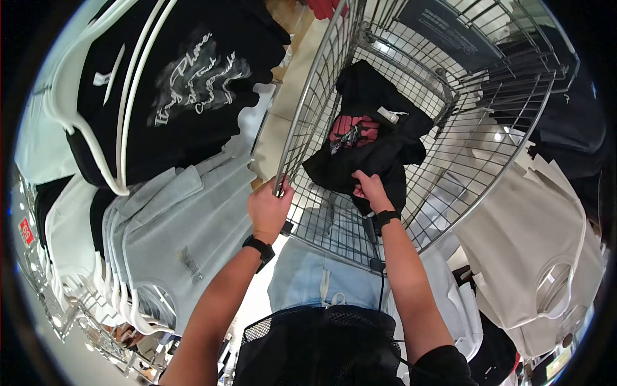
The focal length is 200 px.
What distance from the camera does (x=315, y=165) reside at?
2.035ft

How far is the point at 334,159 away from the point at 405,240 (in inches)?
12.21

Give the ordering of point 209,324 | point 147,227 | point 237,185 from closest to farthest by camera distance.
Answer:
point 209,324, point 147,227, point 237,185

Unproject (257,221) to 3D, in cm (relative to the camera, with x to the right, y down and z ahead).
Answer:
(-11.4, 4.6, 39.4)

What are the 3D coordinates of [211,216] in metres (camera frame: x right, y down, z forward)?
(-0.365, 0.062, 0.643)

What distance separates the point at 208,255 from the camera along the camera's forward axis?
612mm

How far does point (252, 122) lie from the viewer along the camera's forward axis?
104.6cm

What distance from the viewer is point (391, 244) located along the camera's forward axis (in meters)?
0.402

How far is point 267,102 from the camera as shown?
3.295 feet

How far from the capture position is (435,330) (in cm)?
21.1

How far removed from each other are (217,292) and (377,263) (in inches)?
15.41

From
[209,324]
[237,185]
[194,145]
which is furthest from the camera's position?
[237,185]

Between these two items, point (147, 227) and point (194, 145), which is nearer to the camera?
point (147, 227)

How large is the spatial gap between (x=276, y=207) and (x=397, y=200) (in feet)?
1.255

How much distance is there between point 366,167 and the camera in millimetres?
542

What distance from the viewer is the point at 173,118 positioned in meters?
0.360

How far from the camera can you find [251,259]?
0.345m

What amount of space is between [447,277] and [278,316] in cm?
76.0

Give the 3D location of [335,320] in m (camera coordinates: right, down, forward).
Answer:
(0.045, 0.246, 0.346)

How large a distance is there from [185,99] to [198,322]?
44.5 centimetres

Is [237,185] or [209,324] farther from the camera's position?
[237,185]

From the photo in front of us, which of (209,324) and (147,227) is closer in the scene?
(209,324)

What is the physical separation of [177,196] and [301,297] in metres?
0.432
